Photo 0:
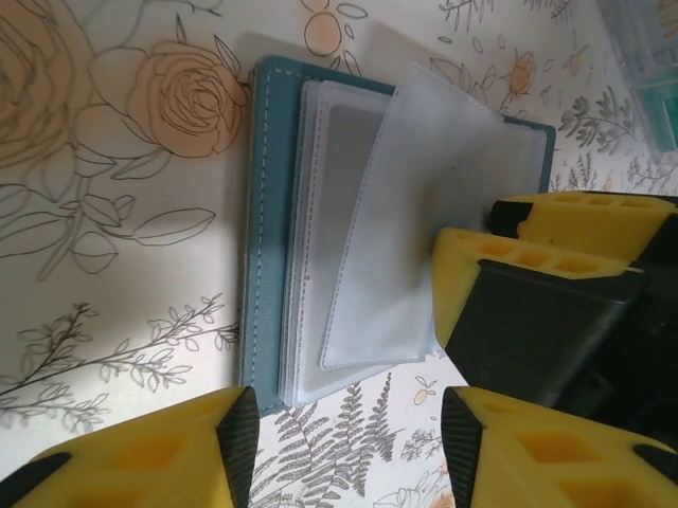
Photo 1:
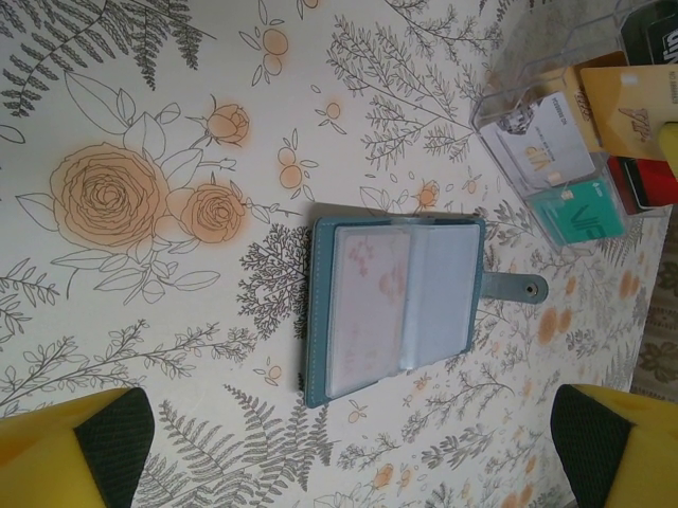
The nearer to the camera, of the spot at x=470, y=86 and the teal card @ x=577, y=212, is the spot at x=470, y=86.
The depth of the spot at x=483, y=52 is 28 centimeters.
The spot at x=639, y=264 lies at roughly 57 centimeters from the camera.
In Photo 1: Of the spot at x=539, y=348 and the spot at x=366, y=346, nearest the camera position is the spot at x=366, y=346.
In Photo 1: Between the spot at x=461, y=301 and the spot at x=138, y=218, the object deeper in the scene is the spot at x=461, y=301.
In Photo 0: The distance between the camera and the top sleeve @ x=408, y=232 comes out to 14 centimeters.
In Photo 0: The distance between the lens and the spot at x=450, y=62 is 15 centimeters.
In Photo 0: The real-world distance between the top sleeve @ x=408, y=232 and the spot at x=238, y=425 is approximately 8 centimeters.
